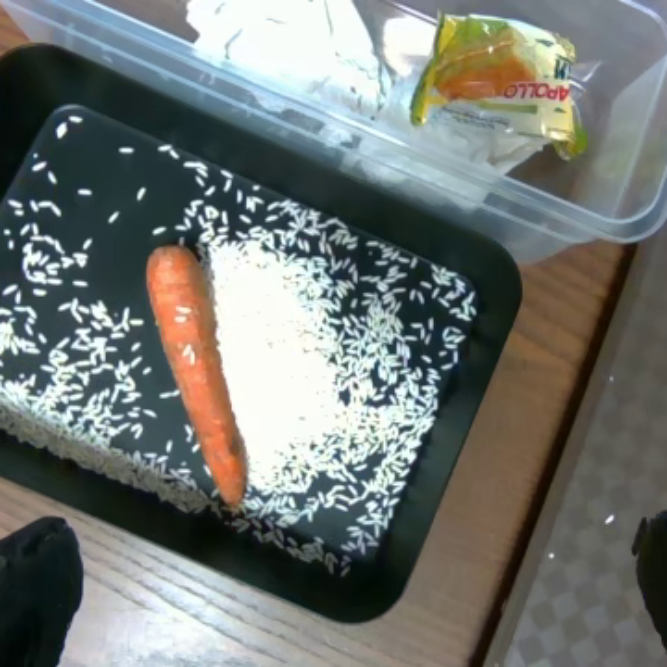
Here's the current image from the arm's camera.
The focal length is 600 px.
**How far ahead of the fingertips is the black tray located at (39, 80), measured along the gripper's pointing direction?**
251 millimetres

**Report the distance the carrot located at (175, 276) lies ahead of the fingertips along the gripper's heading.**
196 millimetres

**What is the lateral distance, with direction, from the gripper tips to the carrot?**
84 millimetres to the left

**Tell me which way, left or right, the TCP should go for the black tray.**
left

**Which way in the onboard image, up or down, gets the tool pointing at the black tray?**
up

